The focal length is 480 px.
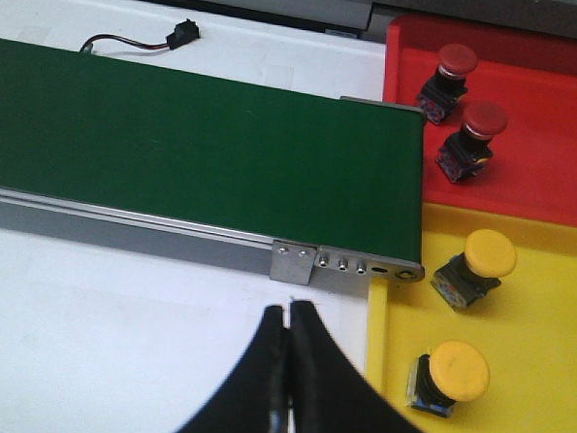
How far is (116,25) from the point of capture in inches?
21.77

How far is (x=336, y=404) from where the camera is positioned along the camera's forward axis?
0.235 ft

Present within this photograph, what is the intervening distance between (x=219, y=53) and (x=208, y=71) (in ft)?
0.10

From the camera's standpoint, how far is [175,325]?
386 millimetres

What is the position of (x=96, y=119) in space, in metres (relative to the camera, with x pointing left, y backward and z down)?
(0.158, -0.394, -0.080)

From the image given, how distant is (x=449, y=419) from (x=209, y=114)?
30.6 centimetres

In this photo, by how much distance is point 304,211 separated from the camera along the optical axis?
0.37 metres

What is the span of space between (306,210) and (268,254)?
7.6cm

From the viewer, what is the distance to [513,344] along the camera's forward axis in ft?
1.30

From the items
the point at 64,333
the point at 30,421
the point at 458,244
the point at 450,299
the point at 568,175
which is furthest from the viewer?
the point at 568,175

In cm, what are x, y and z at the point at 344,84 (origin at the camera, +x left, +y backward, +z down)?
(-6.3, -53.3, -14.7)

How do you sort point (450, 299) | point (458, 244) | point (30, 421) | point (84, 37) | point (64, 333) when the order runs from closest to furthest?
point (30, 421) < point (64, 333) < point (450, 299) < point (458, 244) < point (84, 37)

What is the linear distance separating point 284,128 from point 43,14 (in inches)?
14.02

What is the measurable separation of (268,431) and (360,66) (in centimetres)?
53.3

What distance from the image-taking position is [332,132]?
40.7 centimetres

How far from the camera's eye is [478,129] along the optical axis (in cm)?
41.2

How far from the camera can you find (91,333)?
377 millimetres

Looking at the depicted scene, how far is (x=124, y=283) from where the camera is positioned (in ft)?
1.31

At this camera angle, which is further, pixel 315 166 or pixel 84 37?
pixel 84 37

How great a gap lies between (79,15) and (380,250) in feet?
1.49

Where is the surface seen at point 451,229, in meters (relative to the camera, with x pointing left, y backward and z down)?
(-0.149, -0.439, 0.012)

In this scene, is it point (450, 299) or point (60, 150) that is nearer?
point (60, 150)

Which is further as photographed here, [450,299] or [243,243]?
[450,299]
